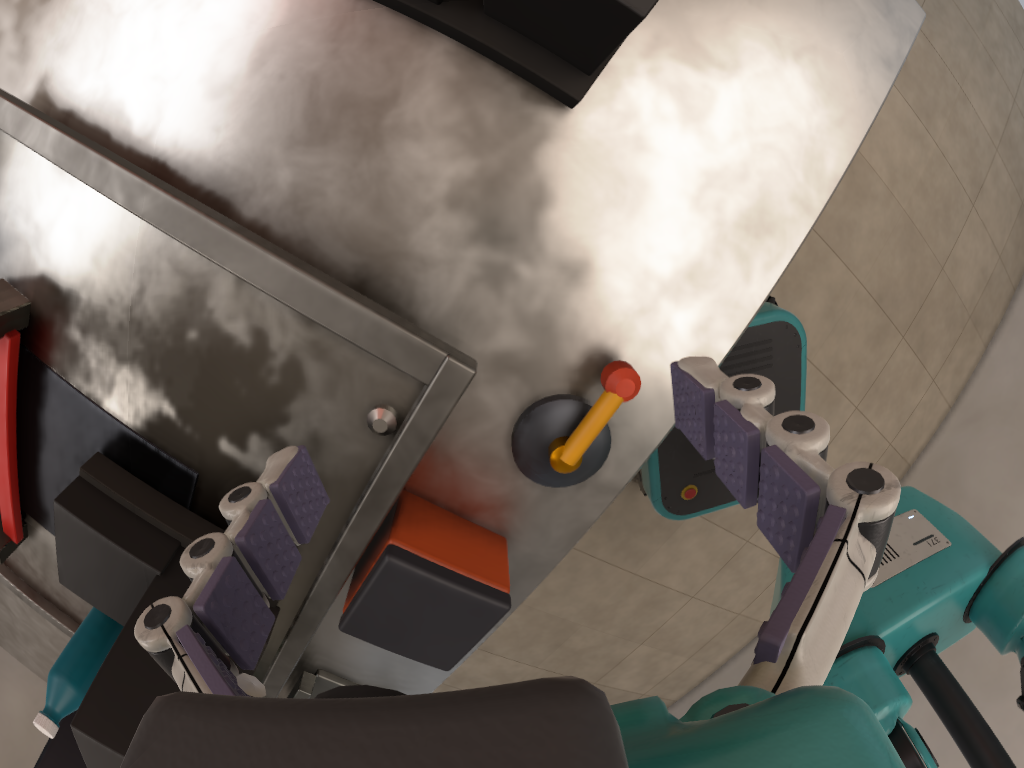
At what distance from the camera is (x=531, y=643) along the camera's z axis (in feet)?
5.798

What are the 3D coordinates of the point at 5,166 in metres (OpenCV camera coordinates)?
(-0.497, -0.213, 0.258)

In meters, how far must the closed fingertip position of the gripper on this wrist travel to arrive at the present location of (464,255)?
0.258

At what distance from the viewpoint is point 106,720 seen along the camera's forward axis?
0.200 metres

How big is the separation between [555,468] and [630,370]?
10.5 cm

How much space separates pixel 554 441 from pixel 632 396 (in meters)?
0.079

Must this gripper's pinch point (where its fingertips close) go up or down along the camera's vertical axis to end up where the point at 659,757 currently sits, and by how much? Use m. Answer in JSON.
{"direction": "down", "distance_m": 0.016}

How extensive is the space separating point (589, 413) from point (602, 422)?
0.013m

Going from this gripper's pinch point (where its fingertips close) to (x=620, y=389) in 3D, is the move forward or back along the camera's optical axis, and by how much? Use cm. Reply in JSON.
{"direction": "forward", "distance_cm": 23.0}

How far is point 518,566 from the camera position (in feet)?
1.634

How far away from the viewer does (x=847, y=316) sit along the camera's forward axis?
1.321 m

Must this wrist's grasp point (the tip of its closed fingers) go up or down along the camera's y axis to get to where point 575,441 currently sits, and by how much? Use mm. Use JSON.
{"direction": "down", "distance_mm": 31}

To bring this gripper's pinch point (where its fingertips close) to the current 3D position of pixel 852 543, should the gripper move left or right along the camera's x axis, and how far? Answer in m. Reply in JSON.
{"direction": "right", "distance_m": 0.064}

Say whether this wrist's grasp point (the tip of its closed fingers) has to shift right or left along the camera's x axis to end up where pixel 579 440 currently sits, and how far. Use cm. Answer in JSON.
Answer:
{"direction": "right", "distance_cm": 6.2}

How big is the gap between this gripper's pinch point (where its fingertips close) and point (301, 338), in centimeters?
25.7

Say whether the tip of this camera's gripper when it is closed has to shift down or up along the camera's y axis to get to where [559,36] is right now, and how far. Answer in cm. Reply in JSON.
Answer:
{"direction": "up", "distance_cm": 23.4}

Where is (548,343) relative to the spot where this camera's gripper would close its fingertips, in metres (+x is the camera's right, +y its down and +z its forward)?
(0.037, -0.050, 0.259)

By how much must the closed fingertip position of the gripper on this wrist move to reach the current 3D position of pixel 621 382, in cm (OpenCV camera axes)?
(9.3, -1.7, 22.8)

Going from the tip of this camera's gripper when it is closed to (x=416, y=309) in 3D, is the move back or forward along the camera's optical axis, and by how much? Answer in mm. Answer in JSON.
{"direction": "forward", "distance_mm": 242}

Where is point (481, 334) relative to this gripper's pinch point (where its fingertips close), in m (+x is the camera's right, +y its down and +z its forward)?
(-0.018, -0.057, 0.253)
